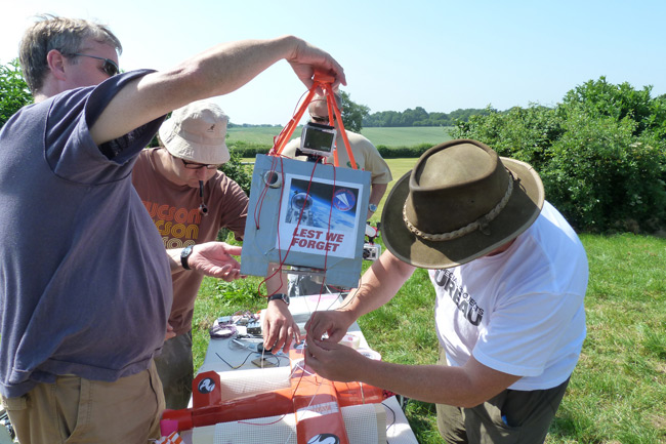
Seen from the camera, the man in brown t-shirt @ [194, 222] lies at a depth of 6.3 ft.
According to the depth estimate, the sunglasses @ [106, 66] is 4.6 ft from the camera.
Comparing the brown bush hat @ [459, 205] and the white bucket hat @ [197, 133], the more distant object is the white bucket hat.
